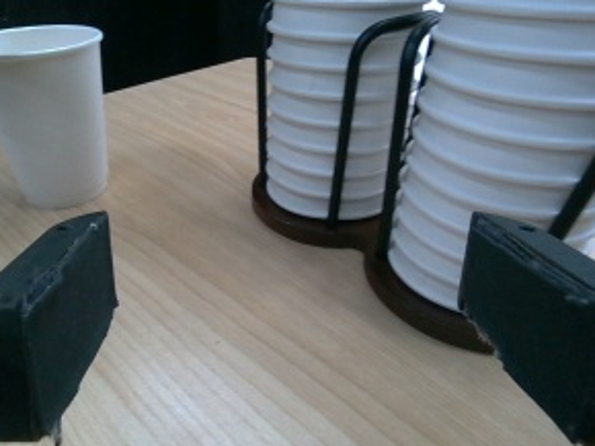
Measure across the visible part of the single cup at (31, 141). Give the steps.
Real size: about 12.3 cm
Endpoints: (26, 28), (34, 205)
Apparent size = sqrt((34 - 26)^2 + (205 - 28)^2) = 177 px
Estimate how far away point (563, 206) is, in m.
0.164
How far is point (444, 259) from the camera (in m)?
0.198
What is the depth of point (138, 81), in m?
1.321
